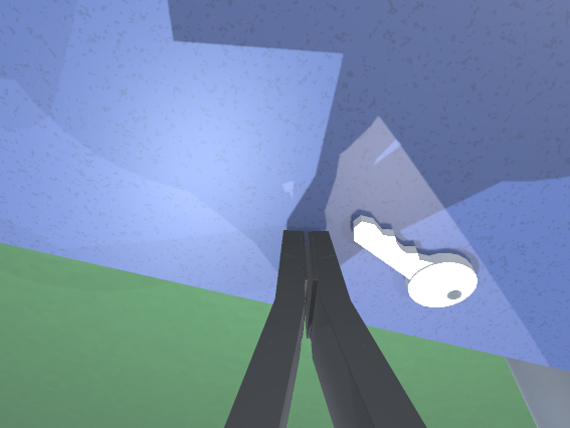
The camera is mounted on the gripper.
Where along the depth axis is the key near <419, 269>, counting from the camera (m)?

0.10

Depth to the point at <440, 372>, please. (in m)

1.70

What is the distance between the key near <419, 269> and the point at <308, 191>, measured point to point (m)?

0.04

Depth of the point at <204, 59> from the viewer (m)?

0.07

how far is the point at <440, 372> from the point at <25, 311> in real life
(in m)

1.86

Estimate how far from the lens the point at <132, 361> is. (in m)

1.78

Estimate how far from the lens the point at <308, 191> is. (in m)

0.09

